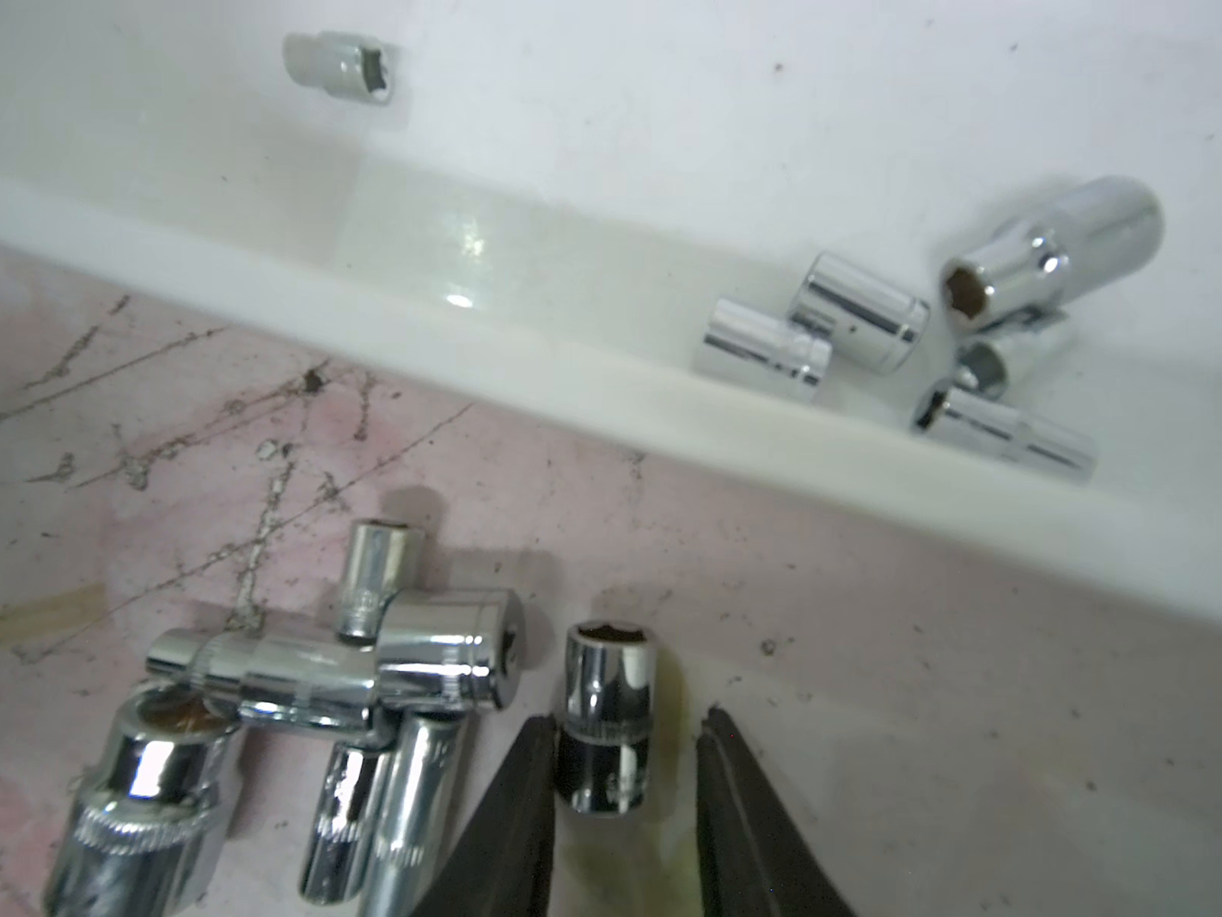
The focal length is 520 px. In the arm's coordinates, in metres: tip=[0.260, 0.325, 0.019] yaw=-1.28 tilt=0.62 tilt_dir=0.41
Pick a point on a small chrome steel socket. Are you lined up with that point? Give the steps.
Small chrome steel socket: pixel (607, 684)
Spot straight below the gripper: (621, 744)
Error right in the picture ~ -0.002 m
Error up in the picture ~ 0.011 m
Picture right, in the arm's axes = (cos(yaw), sin(yaw)) = (cos(-1.28), sin(-1.28)) = (0.287, -0.958)
Picture up, in the arm's axes = (-sin(yaw), cos(yaw)) = (0.958, 0.287)
Move = error right * picture right + error up * picture up = -0.002 * (0.287, -0.958) + 0.011 * (0.958, 0.287) = (0.010, 0.005) m
New position = tip + move = (0.260, 0.325) + (0.010, 0.005) = (0.270, 0.330) m
Length of the move = sqrt(0.010**2 + 0.005**2) = 0.011 m
Lined up (within 0.02 m)? 0.011 < 0.02, so yes
